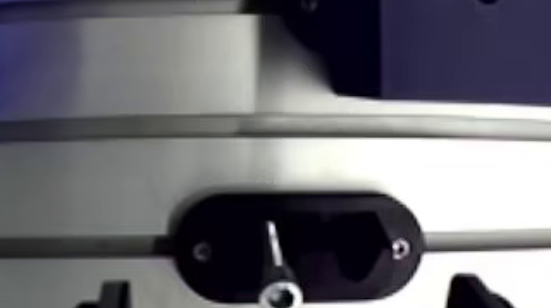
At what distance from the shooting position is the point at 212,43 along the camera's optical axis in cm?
26.4

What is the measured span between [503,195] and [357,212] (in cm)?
7.2

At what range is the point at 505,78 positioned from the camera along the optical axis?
20.8 centimetres

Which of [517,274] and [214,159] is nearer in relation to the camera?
[214,159]

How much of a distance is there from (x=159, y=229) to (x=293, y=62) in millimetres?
88

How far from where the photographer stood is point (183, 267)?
0.862 ft

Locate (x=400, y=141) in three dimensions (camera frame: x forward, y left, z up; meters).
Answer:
(0.278, -0.053, 0.006)

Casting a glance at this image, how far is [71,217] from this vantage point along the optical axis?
26.5 cm

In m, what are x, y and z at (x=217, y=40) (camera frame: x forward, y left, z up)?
(0.264, 0.023, 0.046)

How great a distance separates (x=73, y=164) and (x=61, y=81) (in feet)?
0.114

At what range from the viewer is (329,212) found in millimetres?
270

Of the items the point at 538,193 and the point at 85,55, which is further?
the point at 538,193

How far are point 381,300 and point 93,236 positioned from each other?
0.129m

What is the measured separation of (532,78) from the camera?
0.209m

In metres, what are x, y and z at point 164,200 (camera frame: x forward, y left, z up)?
(0.269, 0.046, -0.019)

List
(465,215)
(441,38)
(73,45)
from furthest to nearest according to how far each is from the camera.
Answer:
(465,215) > (73,45) > (441,38)

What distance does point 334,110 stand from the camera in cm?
27.3

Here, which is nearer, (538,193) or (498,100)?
(498,100)

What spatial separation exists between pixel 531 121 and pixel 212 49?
147 mm

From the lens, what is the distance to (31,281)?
0.870 ft

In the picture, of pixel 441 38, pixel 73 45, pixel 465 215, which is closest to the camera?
pixel 441 38

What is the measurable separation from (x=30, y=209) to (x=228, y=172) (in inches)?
3.32

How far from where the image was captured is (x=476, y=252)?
290 mm
